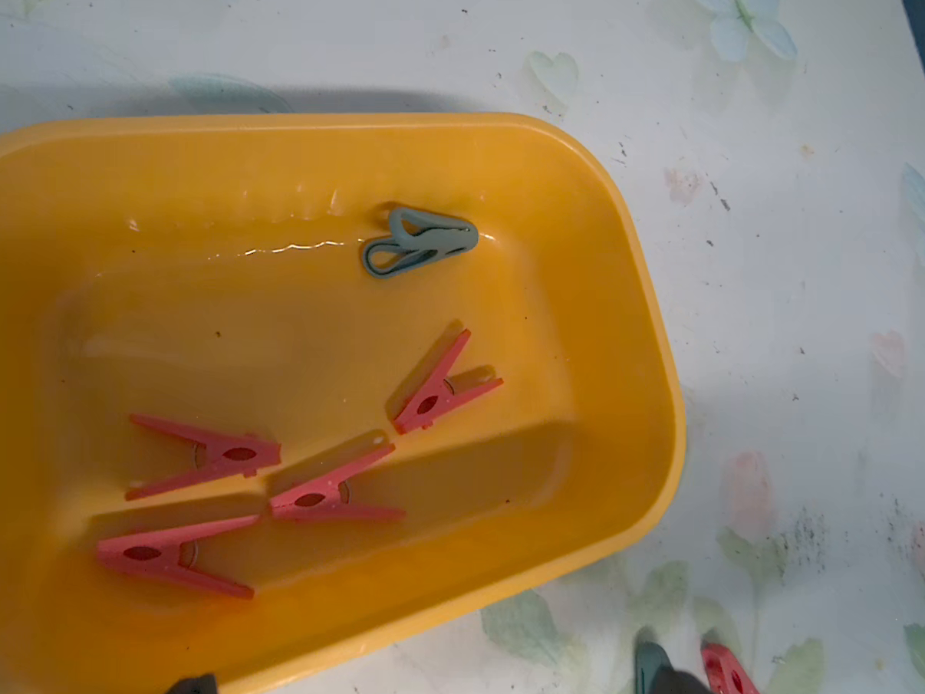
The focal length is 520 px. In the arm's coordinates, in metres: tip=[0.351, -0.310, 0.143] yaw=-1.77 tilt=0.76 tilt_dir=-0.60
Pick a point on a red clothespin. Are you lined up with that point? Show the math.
Red clothespin: pixel (732, 681)
Going straight down, the gripper lands at: (329, 590)
Offset right in the image ≈ 0.209 m
Offset up in the image ≈ -0.053 m
Image right, in the arm's axes = (cos(yaw), sin(yaw)) = (cos(-1.77), sin(-1.77)) = (-0.198, -0.980)
Image up, in the arm's axes = (-sin(yaw), cos(yaw)) = (0.980, -0.198)
Move = offset right · image right + offset up · image up = 0.209 · (-0.198, -0.980) + (-0.053) · (0.980, -0.198) = (-0.093, -0.194) m
Goal = tip + move = (0.351, -0.310) + (-0.093, -0.194) = (0.258, -0.504) m
Length of the move = √((-0.093)² + (-0.194)²) = 0.215 m
Lined up (within 0.02 m)? 0.215 ≥ 0.02, so no
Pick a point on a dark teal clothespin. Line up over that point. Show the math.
Dark teal clothespin: pixel (446, 237)
Going straight down, the gripper lands at: (329, 590)
Offset right in the image ≈ 0.047 m
Offset up in the image ≈ 0.143 m
Image right, in the arm's axes = (cos(yaw), sin(yaw)) = (cos(-1.77), sin(-1.77)) = (-0.198, -0.980)
Image up, in the arm's axes = (-sin(yaw), cos(yaw)) = (0.980, -0.198)
Move = offset right · image right + offset up · image up = 0.047 · (-0.198, -0.980) + 0.143 · (0.980, -0.198) = (0.131, -0.074) m
Goal = tip + move = (0.351, -0.310) + (0.131, -0.074) = (0.482, -0.384) m
Length of the move = √(0.131² + (-0.074)²) = 0.150 m
Lined up before moving (within 0.02 m)? 0.150 ≥ 0.02, so no
